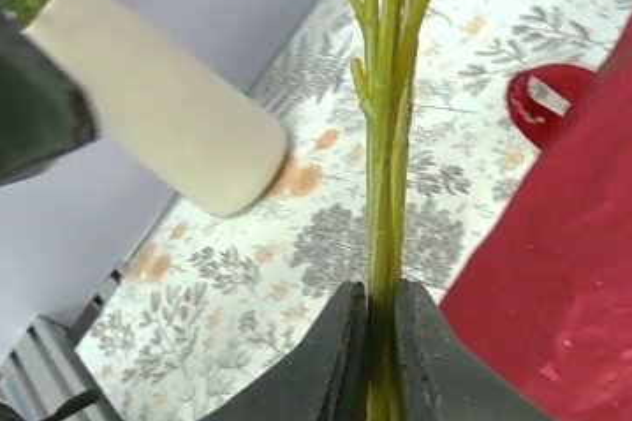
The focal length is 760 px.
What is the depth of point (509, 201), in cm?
45.7
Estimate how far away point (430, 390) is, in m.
0.089
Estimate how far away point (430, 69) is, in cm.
57.7
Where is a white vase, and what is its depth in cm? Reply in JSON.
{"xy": [199, 134], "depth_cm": 58.1}
